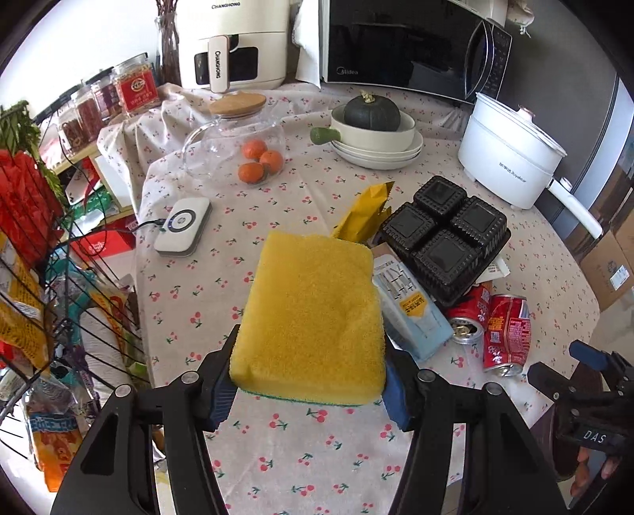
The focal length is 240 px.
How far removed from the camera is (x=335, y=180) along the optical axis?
36.6 cm

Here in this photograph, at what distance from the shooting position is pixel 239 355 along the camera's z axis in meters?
0.081

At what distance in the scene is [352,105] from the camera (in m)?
0.351

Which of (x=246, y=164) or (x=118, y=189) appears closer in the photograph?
(x=246, y=164)

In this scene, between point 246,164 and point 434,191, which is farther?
point 246,164

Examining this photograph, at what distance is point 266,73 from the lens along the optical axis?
1.226 ft

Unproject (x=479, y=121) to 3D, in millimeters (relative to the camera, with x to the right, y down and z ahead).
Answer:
(335, -288, 329)

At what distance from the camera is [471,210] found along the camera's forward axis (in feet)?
0.651

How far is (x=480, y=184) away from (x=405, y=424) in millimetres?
526

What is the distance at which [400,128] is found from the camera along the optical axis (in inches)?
14.67

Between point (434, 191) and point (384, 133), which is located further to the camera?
point (384, 133)

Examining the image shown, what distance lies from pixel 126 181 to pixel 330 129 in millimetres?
461

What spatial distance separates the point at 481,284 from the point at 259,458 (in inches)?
10.74

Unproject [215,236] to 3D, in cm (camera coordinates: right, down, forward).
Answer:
(-12.2, -4.0, 29.5)

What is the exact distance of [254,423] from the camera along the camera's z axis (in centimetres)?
17.9

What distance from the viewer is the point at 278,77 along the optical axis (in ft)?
1.314

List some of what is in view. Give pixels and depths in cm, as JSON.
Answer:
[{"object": "ribbed black plastic tray", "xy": [444, 238], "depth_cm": 20.4}, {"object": "cherry-print tablecloth", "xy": [317, 456], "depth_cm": 16.4}]

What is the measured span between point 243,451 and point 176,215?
0.300 metres
